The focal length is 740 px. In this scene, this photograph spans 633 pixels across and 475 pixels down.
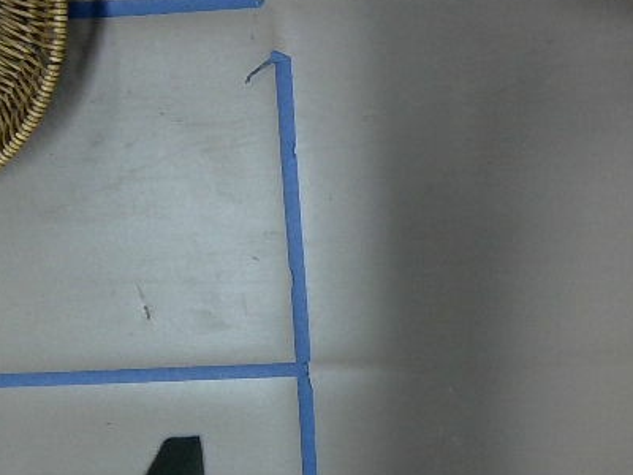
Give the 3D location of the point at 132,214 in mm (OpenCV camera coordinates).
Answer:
(-115, -15, 470)

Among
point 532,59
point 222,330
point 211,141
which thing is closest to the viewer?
point 532,59

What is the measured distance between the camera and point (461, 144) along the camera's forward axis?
1.444ft

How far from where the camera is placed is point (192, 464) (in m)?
0.14

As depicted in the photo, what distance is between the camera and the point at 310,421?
0.49m

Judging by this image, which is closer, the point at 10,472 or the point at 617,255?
the point at 617,255

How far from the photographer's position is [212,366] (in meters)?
0.49

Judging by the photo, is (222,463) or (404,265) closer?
(404,265)

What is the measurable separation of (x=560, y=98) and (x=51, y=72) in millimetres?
290

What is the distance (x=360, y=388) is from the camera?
486 mm

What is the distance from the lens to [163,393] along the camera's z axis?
19.62 inches

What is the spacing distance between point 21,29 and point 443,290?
0.979 feet

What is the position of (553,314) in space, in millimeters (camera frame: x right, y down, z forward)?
(150, 49, 461)

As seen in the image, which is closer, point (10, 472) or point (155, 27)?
point (155, 27)

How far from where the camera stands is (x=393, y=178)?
449 mm

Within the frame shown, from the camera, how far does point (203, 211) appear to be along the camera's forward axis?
1.526 feet

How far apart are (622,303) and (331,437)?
208mm

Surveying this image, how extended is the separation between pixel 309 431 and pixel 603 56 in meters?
0.30

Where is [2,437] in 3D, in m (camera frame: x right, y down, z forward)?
(-0.212, 0.136, 0.518)

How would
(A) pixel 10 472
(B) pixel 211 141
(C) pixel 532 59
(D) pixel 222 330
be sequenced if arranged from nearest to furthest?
1. (C) pixel 532 59
2. (B) pixel 211 141
3. (D) pixel 222 330
4. (A) pixel 10 472

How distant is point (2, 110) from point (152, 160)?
0.299ft

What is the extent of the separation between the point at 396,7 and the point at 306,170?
110 millimetres

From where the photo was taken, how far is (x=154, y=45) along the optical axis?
1.451 ft
